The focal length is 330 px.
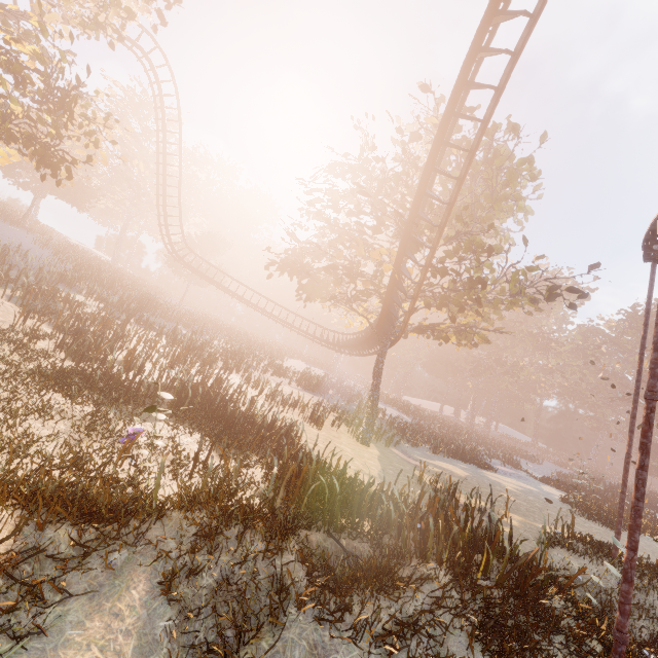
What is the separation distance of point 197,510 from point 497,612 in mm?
6172

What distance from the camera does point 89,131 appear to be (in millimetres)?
12797

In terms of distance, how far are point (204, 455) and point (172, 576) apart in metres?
4.98

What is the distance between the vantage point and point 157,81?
27.6 meters

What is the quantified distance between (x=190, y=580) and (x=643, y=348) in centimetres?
1588

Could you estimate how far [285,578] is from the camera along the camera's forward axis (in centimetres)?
515

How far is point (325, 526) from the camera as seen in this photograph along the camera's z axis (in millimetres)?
7926

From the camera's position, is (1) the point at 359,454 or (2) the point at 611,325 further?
(2) the point at 611,325

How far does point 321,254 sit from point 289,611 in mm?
17120

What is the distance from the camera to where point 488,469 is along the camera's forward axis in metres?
25.4

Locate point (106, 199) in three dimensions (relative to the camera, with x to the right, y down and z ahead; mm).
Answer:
(-38987, -22600, 57625)

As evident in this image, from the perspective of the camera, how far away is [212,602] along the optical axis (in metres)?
4.82

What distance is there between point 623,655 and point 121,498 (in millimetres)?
8731

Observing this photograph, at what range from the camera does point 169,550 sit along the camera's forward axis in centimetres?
517

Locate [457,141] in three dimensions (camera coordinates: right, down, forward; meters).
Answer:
(6.64, -9.74, 17.08)

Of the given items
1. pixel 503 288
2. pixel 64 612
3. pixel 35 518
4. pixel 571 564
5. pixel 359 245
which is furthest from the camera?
pixel 503 288

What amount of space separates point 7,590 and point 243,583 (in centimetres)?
277

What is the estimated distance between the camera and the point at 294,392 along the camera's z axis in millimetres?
23812

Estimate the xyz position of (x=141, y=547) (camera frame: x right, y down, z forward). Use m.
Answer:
(-2.90, 3.37, 5.08)

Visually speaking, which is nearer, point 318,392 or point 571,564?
point 571,564

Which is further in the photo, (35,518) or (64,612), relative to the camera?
(35,518)

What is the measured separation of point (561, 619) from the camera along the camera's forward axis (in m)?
6.53

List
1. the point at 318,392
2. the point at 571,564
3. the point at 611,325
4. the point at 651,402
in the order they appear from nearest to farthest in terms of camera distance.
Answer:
the point at 651,402 < the point at 571,564 < the point at 318,392 < the point at 611,325
